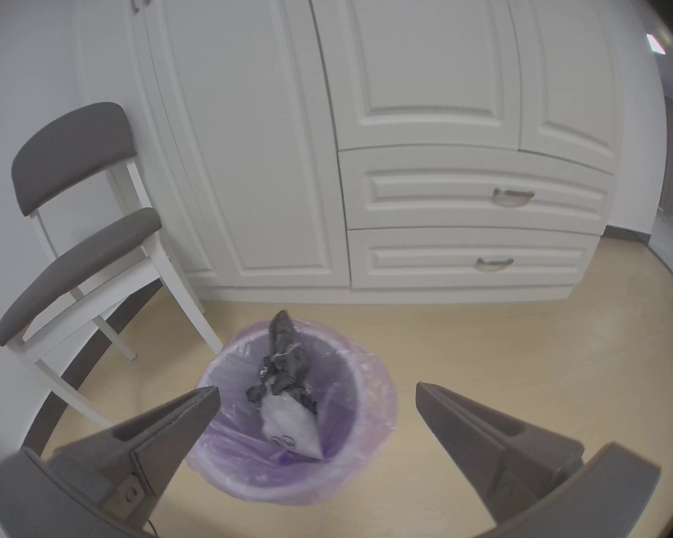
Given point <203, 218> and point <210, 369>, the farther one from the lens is point <203, 218>.
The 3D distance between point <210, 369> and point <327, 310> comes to 441 millimeters.
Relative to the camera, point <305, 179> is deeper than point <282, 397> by 195 millimeters.
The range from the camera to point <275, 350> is 268 millimeters.
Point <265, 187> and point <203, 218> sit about 229 millimeters from each other.
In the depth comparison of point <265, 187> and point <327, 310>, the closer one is point <265, 187>.
